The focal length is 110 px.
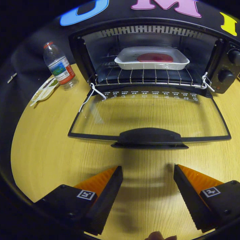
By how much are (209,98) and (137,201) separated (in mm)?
301

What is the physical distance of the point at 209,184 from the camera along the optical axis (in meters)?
0.056

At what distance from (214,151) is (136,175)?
0.459ft

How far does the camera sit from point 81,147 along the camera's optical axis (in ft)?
0.600

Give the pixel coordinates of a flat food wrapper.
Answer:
(44, 90)

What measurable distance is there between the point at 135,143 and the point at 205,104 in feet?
0.623

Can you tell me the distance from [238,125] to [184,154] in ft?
0.568

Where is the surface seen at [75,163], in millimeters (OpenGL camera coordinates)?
(-86, -85, -167)

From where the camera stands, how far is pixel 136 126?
0.183m

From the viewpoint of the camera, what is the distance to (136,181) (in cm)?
12.9

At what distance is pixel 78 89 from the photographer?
0.309 meters

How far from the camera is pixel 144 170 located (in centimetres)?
13.8

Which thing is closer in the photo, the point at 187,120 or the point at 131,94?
the point at 187,120

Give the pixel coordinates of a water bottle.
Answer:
(60, 66)

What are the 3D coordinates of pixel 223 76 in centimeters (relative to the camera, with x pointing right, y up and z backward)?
(20.2, 10.9, -12.4)

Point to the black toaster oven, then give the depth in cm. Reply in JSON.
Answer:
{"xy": [228, 66], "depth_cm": 10.1}

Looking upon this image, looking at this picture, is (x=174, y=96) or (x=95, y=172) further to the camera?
(x=174, y=96)

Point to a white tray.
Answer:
[128, 61]

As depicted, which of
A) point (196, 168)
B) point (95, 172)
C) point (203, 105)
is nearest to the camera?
point (196, 168)

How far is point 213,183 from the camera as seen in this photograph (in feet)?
0.181

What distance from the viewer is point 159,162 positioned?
140 millimetres

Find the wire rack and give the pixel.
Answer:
[145, 77]
